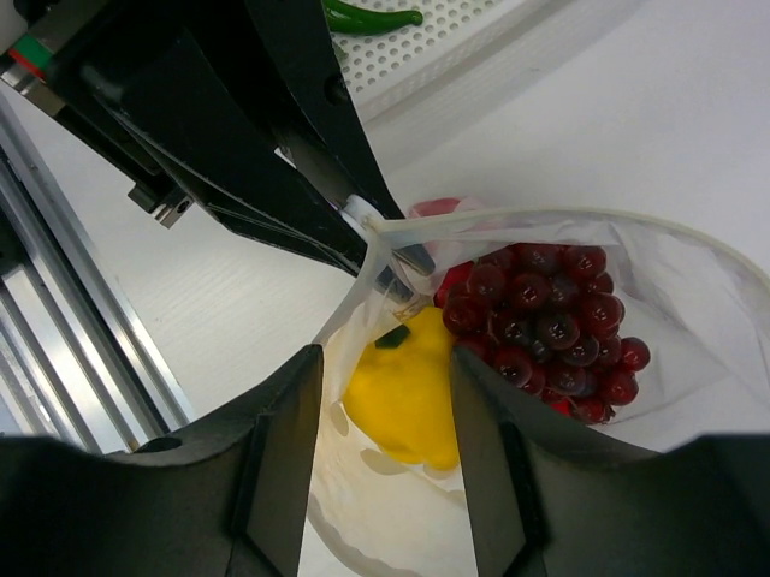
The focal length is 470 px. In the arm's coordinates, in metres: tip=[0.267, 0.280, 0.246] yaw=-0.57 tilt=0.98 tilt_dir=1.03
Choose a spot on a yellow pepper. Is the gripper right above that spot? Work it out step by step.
Yellow pepper: at (397, 399)
Spot straight below the gripper: (394, 351)
Offset right in the picture ≈ 0.002 m
Offset up in the picture ≈ -0.025 m
Picture right, in the arm's axes = (cos(yaw), sin(yaw)) = (cos(-0.57), sin(-0.57)) = (0.842, -0.540)
Picture up, in the arm's axes = (-sin(yaw), cos(yaw)) = (0.540, 0.842)
Move = offset right * picture right + offset up * picture up = 0.002 * (0.842, -0.540) + (-0.025) * (0.540, 0.842) = (-0.012, -0.022) m
Goal = tip + move = (0.267, 0.280) + (-0.012, -0.022) = (0.255, 0.258) m
Distance to move = sqrt((-0.012)^2 + (-0.022)^2) = 0.025 m
Lined up (within 0.02 m)? 0.025 >= 0.02, so no
